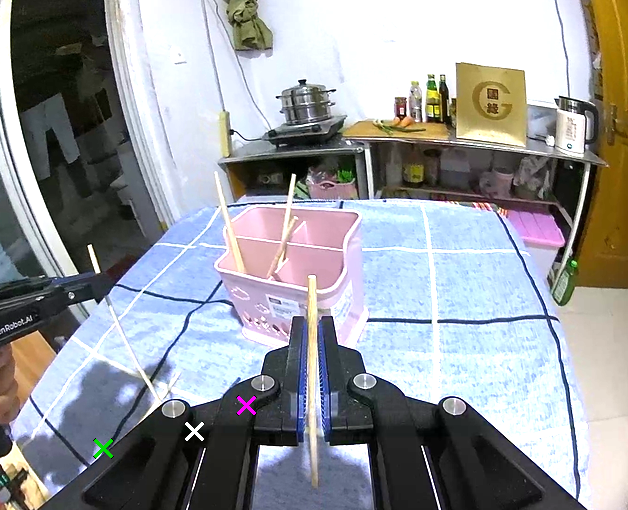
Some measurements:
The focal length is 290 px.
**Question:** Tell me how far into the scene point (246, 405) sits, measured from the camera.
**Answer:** Along the camera's viewing axis, point (246, 405) is 6.8 centimeters out.

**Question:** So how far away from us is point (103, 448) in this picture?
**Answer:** The camera is separated from point (103, 448) by 21.4 centimeters.

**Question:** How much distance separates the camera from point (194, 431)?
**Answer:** Relative to the camera, point (194, 431) sits at a depth of 6.2 centimeters.

